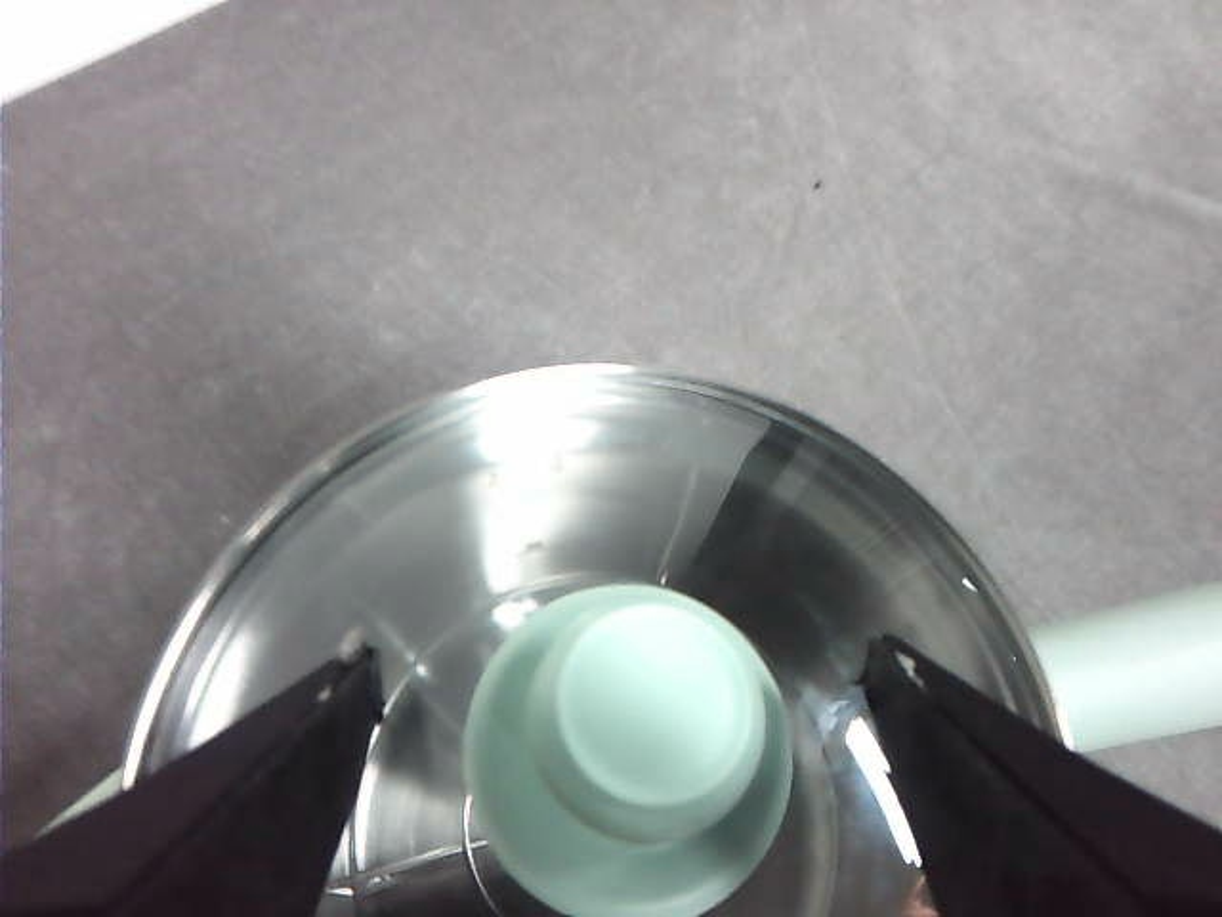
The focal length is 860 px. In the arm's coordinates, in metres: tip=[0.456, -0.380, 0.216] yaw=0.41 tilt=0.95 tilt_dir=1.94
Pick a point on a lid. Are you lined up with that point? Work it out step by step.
Lid: at (527, 488)
Where the gripper would land if lowered straight down: (632, 667)
Gap right in the picture ≈ -0.020 m
Gap up in the picture ≈ 0.056 m
Picture right, in the arm's axes = (cos(yaw), sin(yaw)) = (cos(0.41), sin(0.41)) = (0.917, 0.399)
Picture up, in the arm's axes = (-sin(yaw), cos(yaw)) = (-0.399, 0.917)
Move = gap right × picture right + gap up × picture up = -0.020 × (0.917, 0.399) + 0.056 × (-0.399, 0.917) = (-0.041, 0.043) m
Goal = tip + move = (0.456, -0.380) + (-0.041, 0.043) = (0.415, -0.337) m
Length of the move = √((-0.041)² + 0.043²) = 0.059 m
Lined up (within 0.02 m)? 0.059 ≥ 0.02, so no
